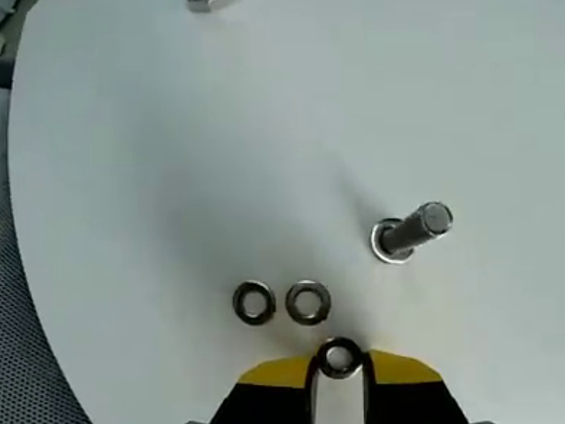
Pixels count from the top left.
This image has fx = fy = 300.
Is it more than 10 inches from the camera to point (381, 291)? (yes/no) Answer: no
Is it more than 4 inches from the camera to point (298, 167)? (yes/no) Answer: yes
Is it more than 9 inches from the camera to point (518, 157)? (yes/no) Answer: no
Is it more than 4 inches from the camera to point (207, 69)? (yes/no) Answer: yes
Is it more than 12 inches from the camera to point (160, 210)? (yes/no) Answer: no
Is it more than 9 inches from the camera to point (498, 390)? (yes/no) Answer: no
